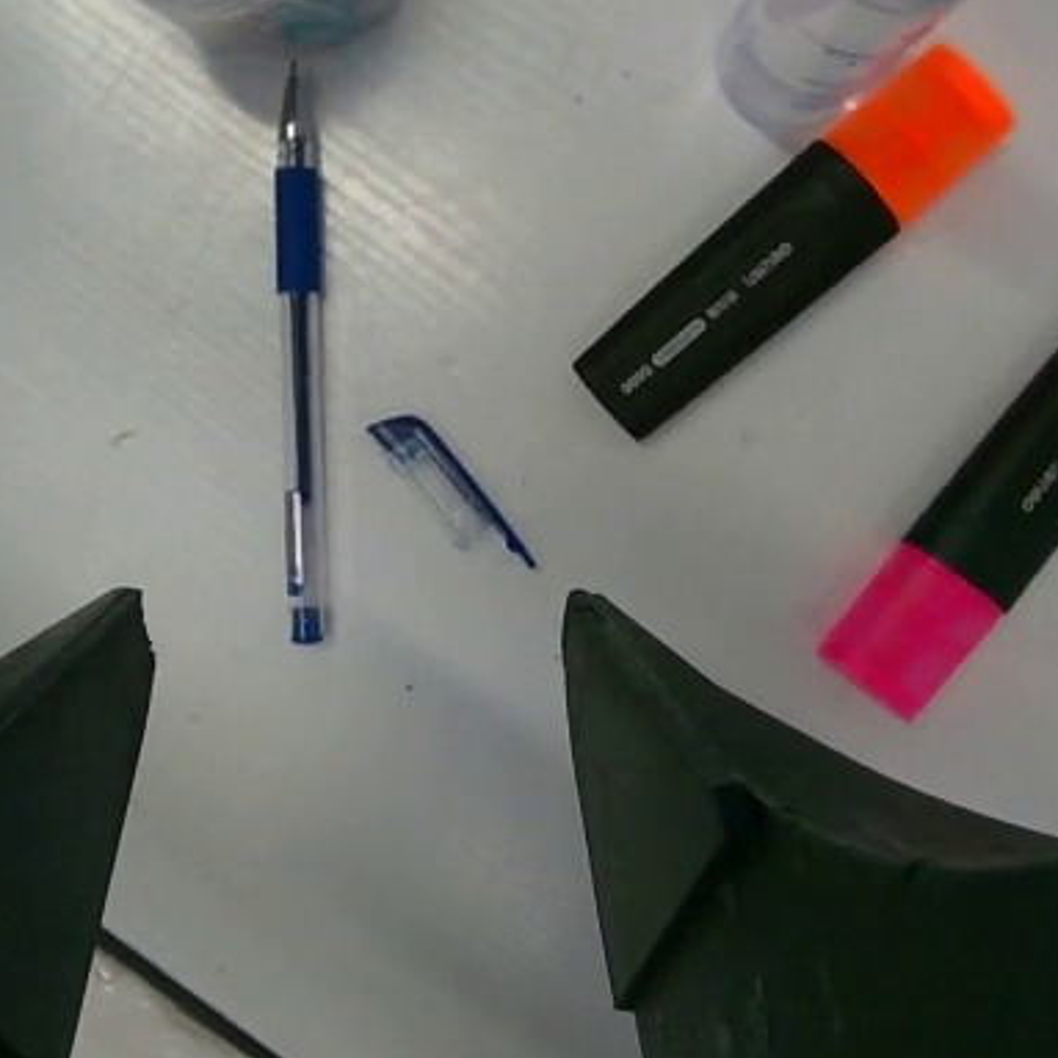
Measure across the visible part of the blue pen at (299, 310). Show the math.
Actual size ~ 13.7 cm
Edge pixels: (298, 67), (302, 642)
Size in the image = sqrt((302 - 298)**2 + (642 - 67)**2) = 575 px
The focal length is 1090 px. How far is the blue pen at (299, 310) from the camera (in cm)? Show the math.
Distance from the camera = focal length * actual size / size in the image = 1090 * 13.7 / 575 = 26.0 cm
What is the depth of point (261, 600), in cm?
26.7
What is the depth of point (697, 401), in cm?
25.2
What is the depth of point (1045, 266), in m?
0.242
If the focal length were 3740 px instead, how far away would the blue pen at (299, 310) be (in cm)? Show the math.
Distance from the camera = focal length * actual size / size in the image = 3740 * 13.7 / 575 = 89.1 cm
